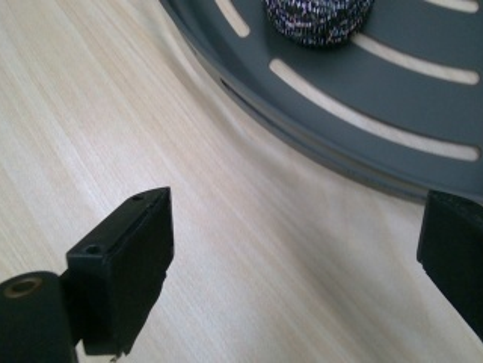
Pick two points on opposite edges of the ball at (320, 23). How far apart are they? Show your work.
Real size ~ 4.6 cm
Endpoints: (272, 23), (363, 23)
Size in pixels = 363 - 272 = 91 px
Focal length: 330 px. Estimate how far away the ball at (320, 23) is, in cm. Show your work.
Distance = focal length * real size / size in pixels = 330 * 4.6 / 91 = 16.7 cm
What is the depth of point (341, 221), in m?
0.166
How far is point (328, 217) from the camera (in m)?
0.167
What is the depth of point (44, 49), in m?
0.199
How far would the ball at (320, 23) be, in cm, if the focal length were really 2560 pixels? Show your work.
Distance = focal length * real size / size in pixels = 2560 * 4.6 / 91 = 129.4 cm
